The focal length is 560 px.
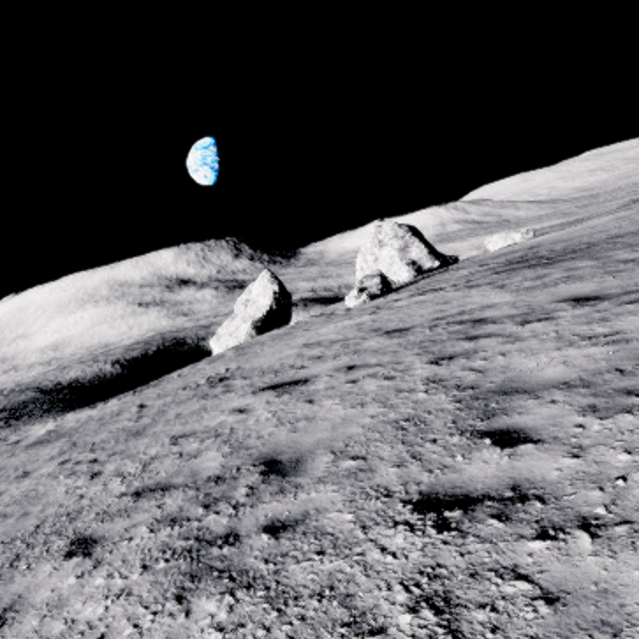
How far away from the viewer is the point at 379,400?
7.22 m

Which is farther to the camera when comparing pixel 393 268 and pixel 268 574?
pixel 393 268

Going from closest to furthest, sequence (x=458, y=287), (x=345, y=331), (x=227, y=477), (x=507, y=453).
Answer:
1. (x=507, y=453)
2. (x=227, y=477)
3. (x=345, y=331)
4. (x=458, y=287)

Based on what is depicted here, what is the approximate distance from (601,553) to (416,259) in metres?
41.0

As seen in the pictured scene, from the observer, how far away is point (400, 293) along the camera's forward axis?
24585 millimetres

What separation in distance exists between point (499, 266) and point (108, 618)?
1787 centimetres

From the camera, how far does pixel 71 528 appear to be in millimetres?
6606

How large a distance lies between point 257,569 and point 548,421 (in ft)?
8.65

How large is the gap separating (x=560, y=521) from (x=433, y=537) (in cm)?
81

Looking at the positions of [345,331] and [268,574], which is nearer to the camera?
[268,574]

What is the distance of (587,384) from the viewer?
542 cm

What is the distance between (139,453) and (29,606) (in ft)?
13.9

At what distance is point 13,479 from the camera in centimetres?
1078

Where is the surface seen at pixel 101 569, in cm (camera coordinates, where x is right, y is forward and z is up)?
(-178, 517, -203)

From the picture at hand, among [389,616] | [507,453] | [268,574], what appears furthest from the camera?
[507,453]

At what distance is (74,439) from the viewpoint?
13437 millimetres

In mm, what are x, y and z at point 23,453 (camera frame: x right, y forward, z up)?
(-6728, 14143, -2959)

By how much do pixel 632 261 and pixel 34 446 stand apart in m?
14.4

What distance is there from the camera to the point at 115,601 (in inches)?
179

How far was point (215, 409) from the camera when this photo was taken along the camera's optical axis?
34.9 feet

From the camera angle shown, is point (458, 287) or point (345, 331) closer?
point (345, 331)

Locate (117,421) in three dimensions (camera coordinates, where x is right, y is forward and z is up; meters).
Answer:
(-4.61, 13.94, -2.26)

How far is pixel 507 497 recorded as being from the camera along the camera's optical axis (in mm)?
3973
